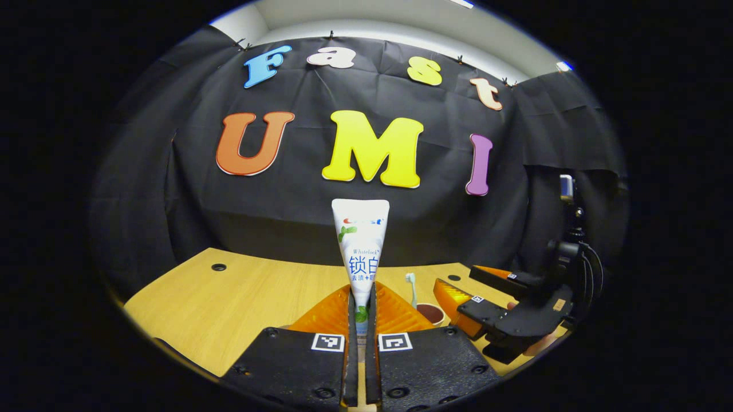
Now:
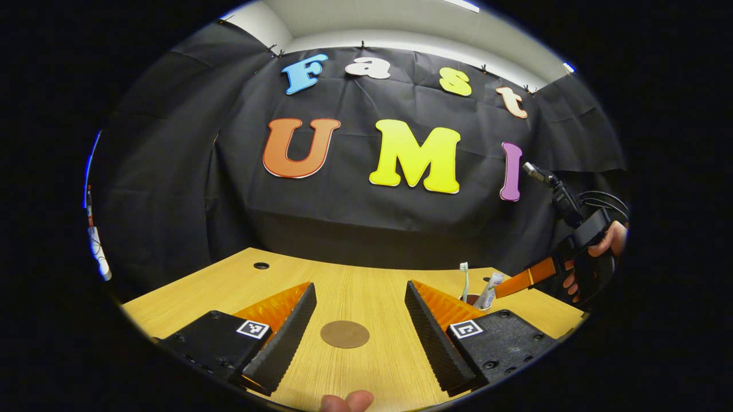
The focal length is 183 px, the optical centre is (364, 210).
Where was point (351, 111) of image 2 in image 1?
[307, 102]
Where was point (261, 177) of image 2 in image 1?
[215, 176]
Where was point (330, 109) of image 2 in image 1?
[285, 101]
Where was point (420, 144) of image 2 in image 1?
[378, 136]
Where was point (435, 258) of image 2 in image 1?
[395, 255]
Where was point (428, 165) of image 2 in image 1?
[386, 157]
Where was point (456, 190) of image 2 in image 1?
[416, 184]
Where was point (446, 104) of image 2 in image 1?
[412, 94]
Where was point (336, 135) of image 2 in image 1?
[289, 128]
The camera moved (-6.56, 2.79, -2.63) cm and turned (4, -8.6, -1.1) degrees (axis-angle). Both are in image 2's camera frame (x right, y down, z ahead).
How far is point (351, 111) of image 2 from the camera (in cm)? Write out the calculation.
Match in image 1: (307, 102)
Lens distortion: too large to triangulate
Depth by eye: about 62.3 cm
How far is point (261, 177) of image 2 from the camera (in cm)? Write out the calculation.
Match in image 1: (215, 176)
Lens distortion: too large to triangulate
Depth by eye: about 59.5 cm
